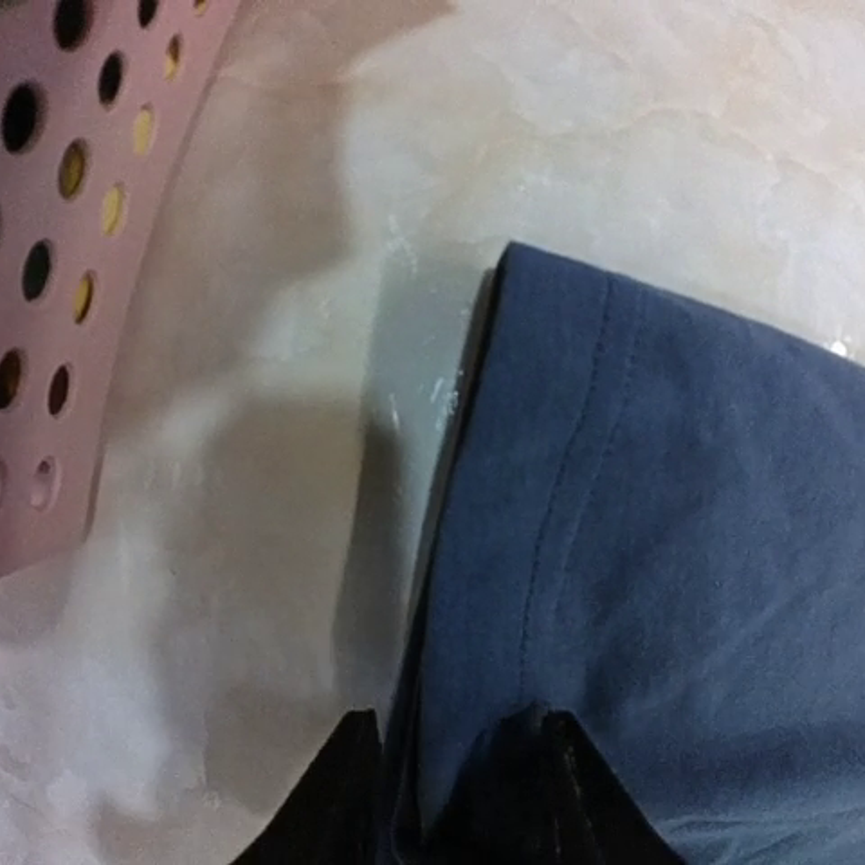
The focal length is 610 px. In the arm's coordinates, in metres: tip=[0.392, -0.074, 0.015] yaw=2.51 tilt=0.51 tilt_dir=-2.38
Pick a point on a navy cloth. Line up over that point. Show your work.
Navy cloth: at (723, 545)
Spot straight below the gripper: (457, 733)
Error right in the image ≈ 0.051 m
Error up in the image ≈ 0.031 m
Image right, in the arm's axes = (cos(yaw), sin(yaw)) = (cos(2.51), sin(2.51)) = (-0.807, 0.590)
Image up, in the arm's axes = (-sin(yaw), cos(yaw)) = (-0.590, -0.807)
Move = error right * image right + error up * image up = 0.051 * (-0.807, 0.590) + 0.031 * (-0.590, -0.807) = (-0.059, 0.005) m
New position = tip + move = (0.392, -0.074) + (-0.059, 0.005) = (0.333, -0.069) m
Distance to move = sqrt((-0.059)^2 + 0.005^2) = 0.059 m
Already lined up (within 0.02 m)? 0.059 >= 0.02, so no
